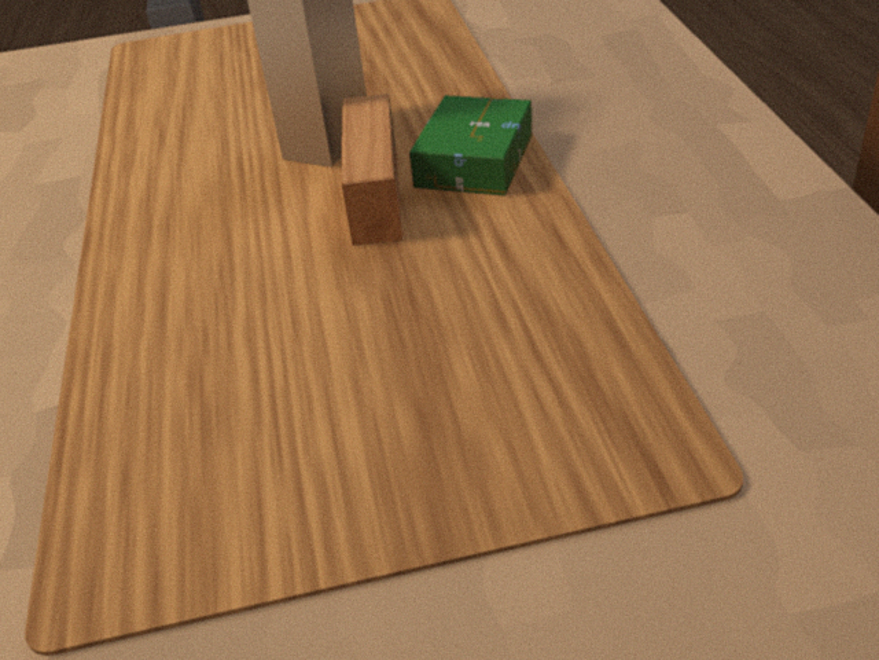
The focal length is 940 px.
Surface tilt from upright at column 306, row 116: 0°
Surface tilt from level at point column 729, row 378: 0°
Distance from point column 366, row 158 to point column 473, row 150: 6.1 centimetres
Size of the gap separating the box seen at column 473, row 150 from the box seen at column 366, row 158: 0.8 centimetres
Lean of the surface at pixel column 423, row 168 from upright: 0°
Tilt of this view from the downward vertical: 50°
